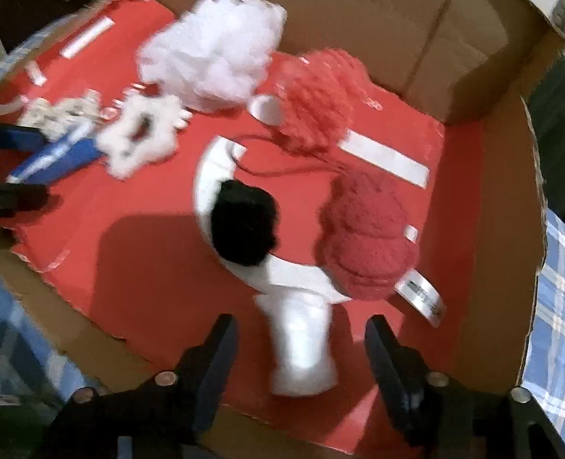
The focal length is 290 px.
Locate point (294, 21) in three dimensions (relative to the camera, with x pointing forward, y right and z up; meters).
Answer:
(0.201, 0.007, 0.174)

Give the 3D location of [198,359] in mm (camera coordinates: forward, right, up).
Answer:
(84, -27, -40)

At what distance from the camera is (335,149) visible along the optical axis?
7.39 inches

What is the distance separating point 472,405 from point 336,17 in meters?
0.25

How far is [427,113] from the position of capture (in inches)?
8.40

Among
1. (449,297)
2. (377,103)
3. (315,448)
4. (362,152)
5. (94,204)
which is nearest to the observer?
(315,448)

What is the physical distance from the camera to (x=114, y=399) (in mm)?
65

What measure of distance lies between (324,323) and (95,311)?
116 millimetres

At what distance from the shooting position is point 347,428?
11.5 cm

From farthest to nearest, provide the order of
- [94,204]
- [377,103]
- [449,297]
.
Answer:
[377,103]
[94,204]
[449,297]

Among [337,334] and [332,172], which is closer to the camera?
[337,334]

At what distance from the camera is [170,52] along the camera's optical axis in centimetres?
15.2

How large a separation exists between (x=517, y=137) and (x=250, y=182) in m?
0.16

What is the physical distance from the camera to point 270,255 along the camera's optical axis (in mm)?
152

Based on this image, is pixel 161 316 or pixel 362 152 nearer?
pixel 161 316

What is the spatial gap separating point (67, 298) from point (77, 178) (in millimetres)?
86

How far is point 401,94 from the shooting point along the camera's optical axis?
21.3cm

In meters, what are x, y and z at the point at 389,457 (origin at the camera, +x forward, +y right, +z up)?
(0.099, 0.048, -0.105)

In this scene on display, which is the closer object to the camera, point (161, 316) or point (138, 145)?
point (161, 316)

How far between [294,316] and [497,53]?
0.22m

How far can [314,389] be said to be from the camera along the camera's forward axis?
0.11 metres

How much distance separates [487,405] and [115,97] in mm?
292

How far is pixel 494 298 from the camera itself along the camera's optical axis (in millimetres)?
100
